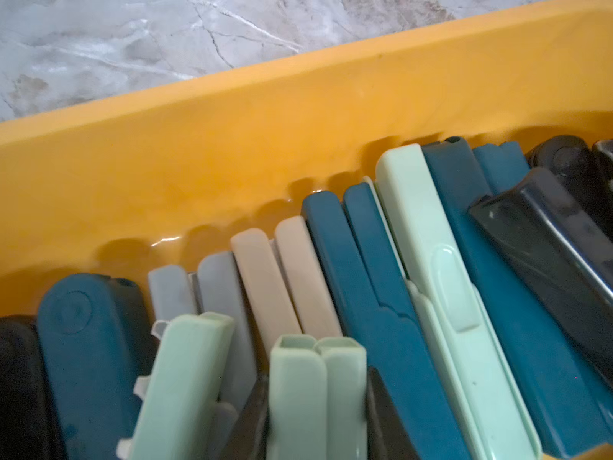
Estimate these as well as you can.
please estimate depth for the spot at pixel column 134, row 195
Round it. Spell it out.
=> Ten centimetres
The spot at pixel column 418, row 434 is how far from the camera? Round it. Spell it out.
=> Nine centimetres
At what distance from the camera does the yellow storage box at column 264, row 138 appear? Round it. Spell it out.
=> Ten centimetres
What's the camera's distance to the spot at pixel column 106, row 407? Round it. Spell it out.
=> Nine centimetres
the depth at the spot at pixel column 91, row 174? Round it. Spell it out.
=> Nine centimetres
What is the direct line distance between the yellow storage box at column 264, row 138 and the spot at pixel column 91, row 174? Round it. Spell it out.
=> Six centimetres
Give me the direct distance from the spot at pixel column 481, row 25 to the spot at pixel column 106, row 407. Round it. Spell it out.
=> Nineteen centimetres
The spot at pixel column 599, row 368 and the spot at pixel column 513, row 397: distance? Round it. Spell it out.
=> Three centimetres
